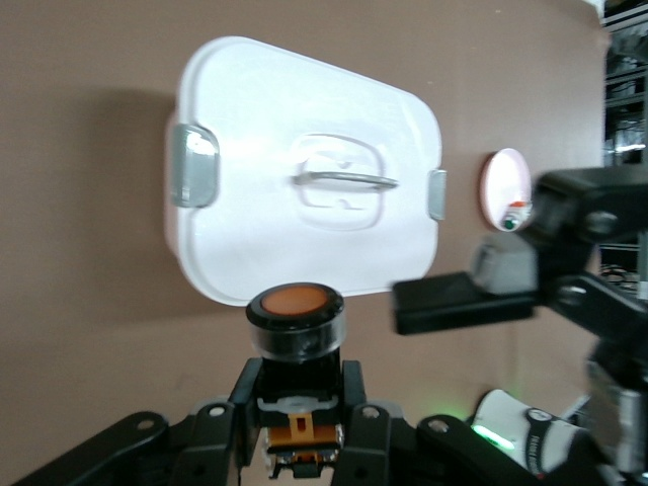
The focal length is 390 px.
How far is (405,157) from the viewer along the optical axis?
1.512 ft

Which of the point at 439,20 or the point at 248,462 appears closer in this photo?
the point at 248,462

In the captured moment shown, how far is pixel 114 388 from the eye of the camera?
429mm

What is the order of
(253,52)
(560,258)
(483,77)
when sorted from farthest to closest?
(483,77) → (253,52) → (560,258)

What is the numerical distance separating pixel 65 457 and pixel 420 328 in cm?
17.6

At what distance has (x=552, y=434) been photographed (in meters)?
0.770

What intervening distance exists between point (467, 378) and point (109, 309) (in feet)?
2.373

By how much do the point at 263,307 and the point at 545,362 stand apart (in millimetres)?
1175

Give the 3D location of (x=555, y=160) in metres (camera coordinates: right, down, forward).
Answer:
(0.601, -0.229, 1.026)

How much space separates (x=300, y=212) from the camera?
37.8 cm

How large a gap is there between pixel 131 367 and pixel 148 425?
0.380m

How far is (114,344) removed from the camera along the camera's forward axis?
42.6 centimetres

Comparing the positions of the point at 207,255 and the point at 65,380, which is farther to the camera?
the point at 65,380

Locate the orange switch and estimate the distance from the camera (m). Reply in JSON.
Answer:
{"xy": [297, 322], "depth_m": 0.126}

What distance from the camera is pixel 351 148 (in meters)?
0.412

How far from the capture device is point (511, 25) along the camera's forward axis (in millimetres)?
857

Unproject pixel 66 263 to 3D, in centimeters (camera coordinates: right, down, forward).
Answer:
(-26.4, 1.7, 39.4)

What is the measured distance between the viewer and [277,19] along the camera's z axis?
0.517 m

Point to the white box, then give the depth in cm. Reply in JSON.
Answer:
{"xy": [304, 171], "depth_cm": 37.8}
